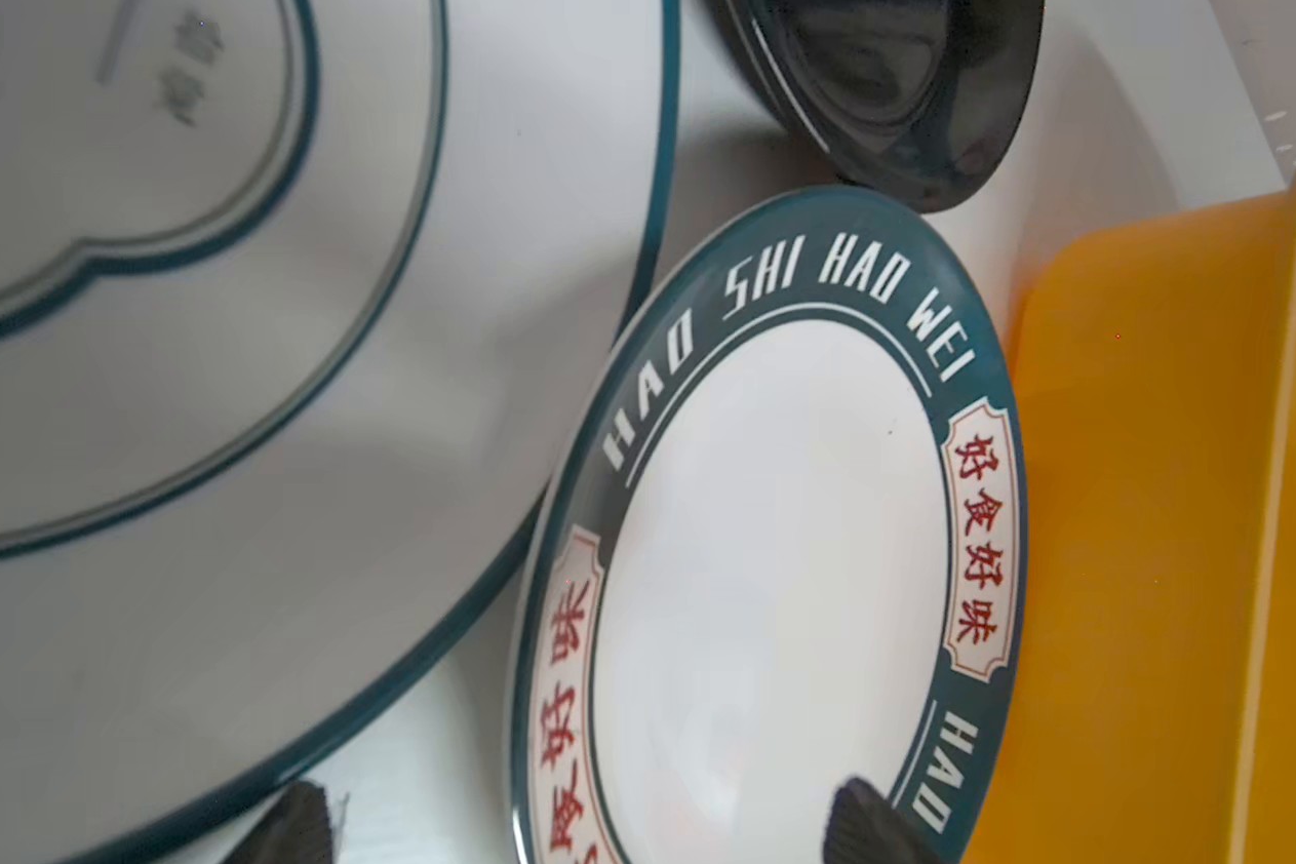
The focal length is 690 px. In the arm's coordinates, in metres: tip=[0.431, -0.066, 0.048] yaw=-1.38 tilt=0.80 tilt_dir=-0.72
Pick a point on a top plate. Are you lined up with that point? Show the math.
Top plate: at (95, 345)
Where the gripper would land if lowered straight down: (525, 774)
Offset right in the image: about -0.052 m
Offset up in the image: about 0.060 m
Image right, in the arm's axes = (cos(yaw), sin(yaw)) = (cos(-1.38), sin(-1.38)) = (0.190, -0.982)
Image up, in the arm's axes = (-sin(yaw), cos(yaw)) = (0.982, 0.190)
Move = offset right * image right + offset up * image up = -0.052 * (0.190, -0.982) + 0.060 * (0.982, 0.190) = (0.049, 0.062) m
Target = tip + move = (0.431, -0.066) + (0.049, 0.062) = (0.480, -0.004) m
Distance to move = sqrt(0.049^2 + 0.062^2) = 0.079 m
Lined up (within 0.02 m)? 0.079 >= 0.02, so no
